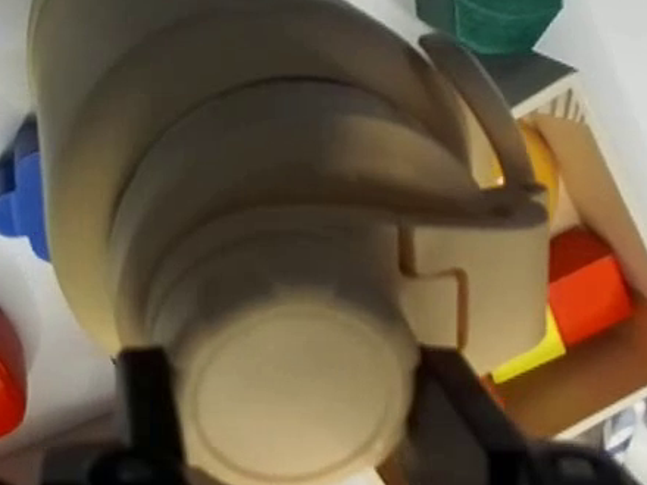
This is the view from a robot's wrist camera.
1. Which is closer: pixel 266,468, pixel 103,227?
Pixel 266,468
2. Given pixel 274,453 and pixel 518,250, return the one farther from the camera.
Pixel 518,250
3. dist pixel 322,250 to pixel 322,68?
4.6 cm
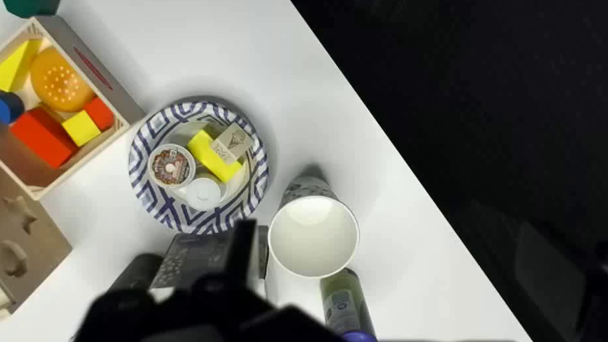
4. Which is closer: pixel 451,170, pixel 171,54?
Pixel 171,54
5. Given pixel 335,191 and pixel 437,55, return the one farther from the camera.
Pixel 437,55
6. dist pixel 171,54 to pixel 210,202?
16.8 cm
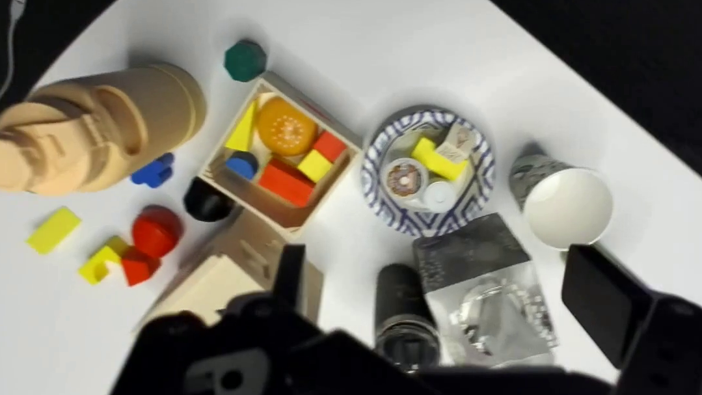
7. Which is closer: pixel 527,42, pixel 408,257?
Pixel 527,42
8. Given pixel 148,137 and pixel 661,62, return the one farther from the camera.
Pixel 661,62
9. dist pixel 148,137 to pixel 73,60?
24.4 cm
